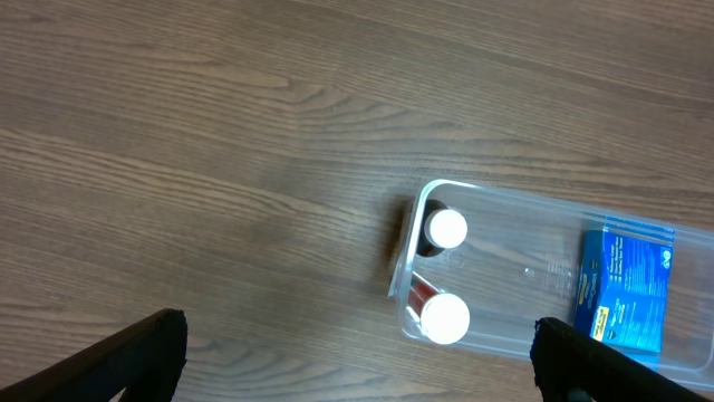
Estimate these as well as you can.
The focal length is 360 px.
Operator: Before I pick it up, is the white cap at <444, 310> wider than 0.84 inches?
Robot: Yes.
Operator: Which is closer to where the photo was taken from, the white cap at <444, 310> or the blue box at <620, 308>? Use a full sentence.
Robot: Out of the white cap at <444, 310> and the blue box at <620, 308>, closest to the camera is the white cap.
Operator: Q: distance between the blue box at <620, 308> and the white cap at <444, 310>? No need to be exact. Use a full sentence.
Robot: The distance from the blue box at <620, 308> to the white cap at <444, 310> is 9 inches.
